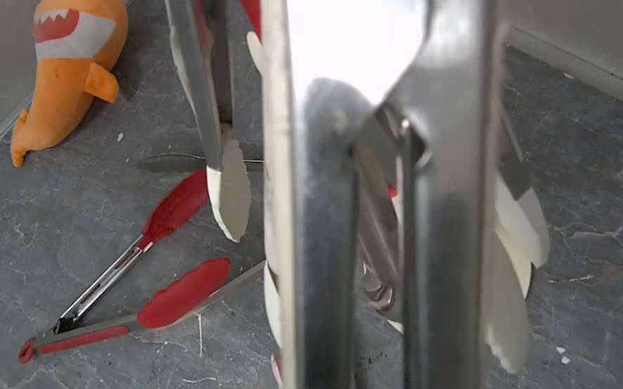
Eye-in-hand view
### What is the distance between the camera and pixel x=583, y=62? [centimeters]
43.6cm

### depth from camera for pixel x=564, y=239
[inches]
15.4in

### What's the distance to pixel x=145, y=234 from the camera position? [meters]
0.479m

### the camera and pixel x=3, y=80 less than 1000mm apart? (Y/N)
Y

